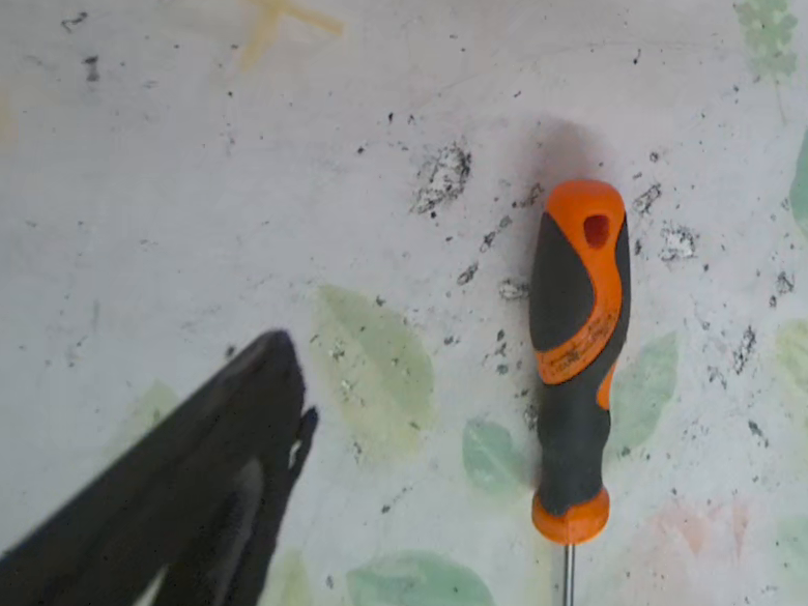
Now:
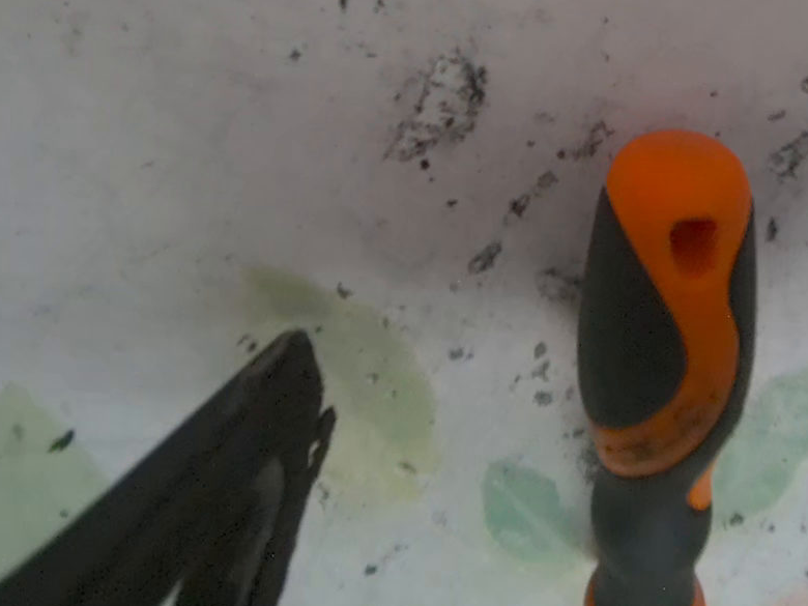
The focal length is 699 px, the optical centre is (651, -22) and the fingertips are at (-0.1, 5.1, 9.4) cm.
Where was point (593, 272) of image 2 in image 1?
[536, 267]
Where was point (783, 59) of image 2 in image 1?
[639, 142]
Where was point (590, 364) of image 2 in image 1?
[541, 314]
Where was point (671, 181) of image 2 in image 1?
[584, 195]
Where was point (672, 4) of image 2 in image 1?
[576, 112]
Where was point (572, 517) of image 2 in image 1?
[520, 457]
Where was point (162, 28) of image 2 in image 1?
[283, 137]
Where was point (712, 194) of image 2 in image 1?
[606, 202]
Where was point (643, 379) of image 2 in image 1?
[573, 313]
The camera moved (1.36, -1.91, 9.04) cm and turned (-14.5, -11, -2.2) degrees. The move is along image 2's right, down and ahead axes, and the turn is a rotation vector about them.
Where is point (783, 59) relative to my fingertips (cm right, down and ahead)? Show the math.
In image 1: (639, 142)
Lens distortion: small, but non-square pixels can throw off triangulation
Estimated depth: about 11.4 cm
Right of the camera = (x - centre x) * depth / focal length = (783 - 651) * 11.4 / 699 = 2.2 cm
Down from the camera = (y - centre y) * depth / focal length = (59 - (-22)) * 11.4 / 699 = 1.3 cm
From the fingertips = (right, down, depth) - fingertips = (2.2, 1.3, 11.4) - (-0.1, 5.1, 9.4) = (2.3, -3.8, 2.0) cm
Is that point where the fingertips would close? no
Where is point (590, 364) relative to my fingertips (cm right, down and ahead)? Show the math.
In image 1: (541, 314)
Lens distortion: small
With the camera's turn undone = (541, 314) rotated by (14.5, 11, 2.2) degrees = (672, 112)
Disparity in y = 112 - 364 = -252 px
Pixels from centre = 112 - (-22) = 134 px
Depth = (focal length * move down - pixels from centre * move ahead) / disparity = (699 * (-1.91) - 134 * 9.04) / (-252) = (-1335.09 - 1211.36) / (-252) = -2546.45 / (-252) = 10.1 cm
Right of the camera: about -0.9 cm
Down from the camera: about 5.2 cm
From the fingertips = (right, down, depth) - fingertips = (-0.9, 5.2, 10.1) - (-0.1, 5.1, 9.4) = (-0.8, 0.1, 0.7) cm
Is that point where the fingertips would close? maybe
